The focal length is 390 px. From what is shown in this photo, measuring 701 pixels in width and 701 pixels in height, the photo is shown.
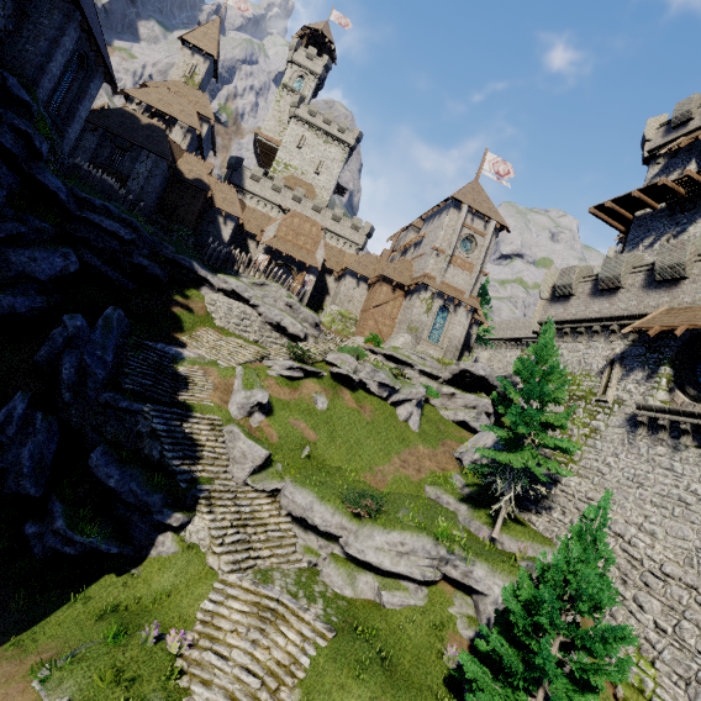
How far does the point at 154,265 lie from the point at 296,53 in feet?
180

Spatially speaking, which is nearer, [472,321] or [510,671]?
[510,671]

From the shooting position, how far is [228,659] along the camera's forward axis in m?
11.7

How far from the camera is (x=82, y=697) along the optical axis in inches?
381

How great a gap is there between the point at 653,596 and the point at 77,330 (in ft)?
84.0

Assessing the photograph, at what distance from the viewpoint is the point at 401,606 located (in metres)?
14.4

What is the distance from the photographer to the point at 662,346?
17.8 m

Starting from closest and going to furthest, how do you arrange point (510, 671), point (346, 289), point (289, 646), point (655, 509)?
1. point (510, 671)
2. point (289, 646)
3. point (655, 509)
4. point (346, 289)

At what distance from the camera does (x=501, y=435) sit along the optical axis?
57.5 ft

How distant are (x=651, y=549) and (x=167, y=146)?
127 feet

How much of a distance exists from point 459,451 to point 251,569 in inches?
659

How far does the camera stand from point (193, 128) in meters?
36.7

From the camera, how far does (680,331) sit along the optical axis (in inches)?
633

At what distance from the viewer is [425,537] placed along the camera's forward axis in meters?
15.5

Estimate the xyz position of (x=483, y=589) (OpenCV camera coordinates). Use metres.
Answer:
(4.73, 8.51, 14.33)

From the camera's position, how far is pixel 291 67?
61.6 m

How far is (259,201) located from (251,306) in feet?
93.3

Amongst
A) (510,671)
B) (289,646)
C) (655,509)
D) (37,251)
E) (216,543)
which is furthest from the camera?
(37,251)

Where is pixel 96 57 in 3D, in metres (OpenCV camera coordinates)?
(-14.29, -16.52, 21.82)

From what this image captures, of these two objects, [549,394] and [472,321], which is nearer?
[549,394]

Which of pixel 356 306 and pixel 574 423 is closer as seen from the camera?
pixel 574 423

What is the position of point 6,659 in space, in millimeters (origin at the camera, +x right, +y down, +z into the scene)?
(-9222, 8269, 10829)

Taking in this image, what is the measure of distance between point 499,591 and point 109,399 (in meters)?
17.1
